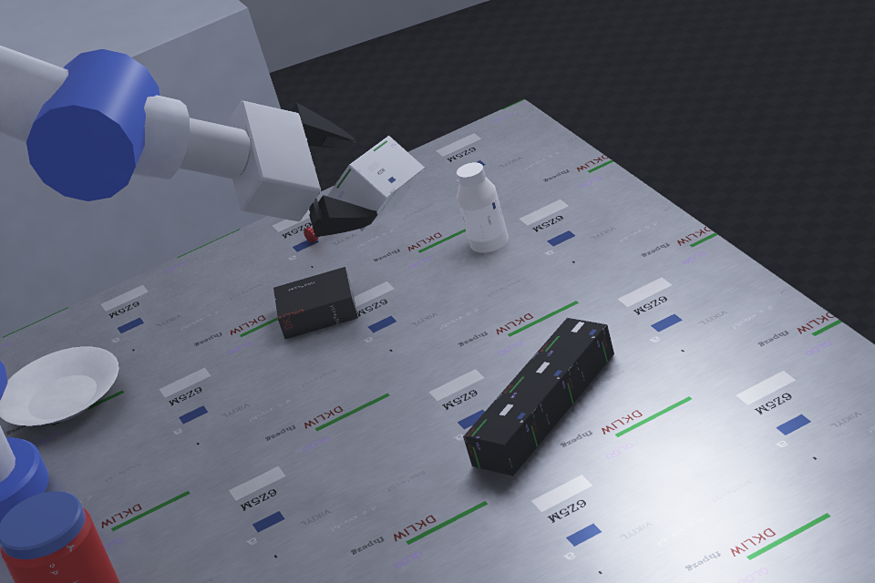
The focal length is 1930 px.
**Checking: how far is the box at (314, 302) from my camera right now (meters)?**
2.12 m

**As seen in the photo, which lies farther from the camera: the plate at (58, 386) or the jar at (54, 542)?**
The plate

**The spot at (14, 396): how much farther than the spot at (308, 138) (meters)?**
0.39 m

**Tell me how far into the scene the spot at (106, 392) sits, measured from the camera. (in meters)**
2.09 m

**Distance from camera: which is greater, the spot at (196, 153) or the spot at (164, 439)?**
The spot at (164, 439)

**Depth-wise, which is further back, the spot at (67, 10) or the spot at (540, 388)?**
The spot at (67, 10)

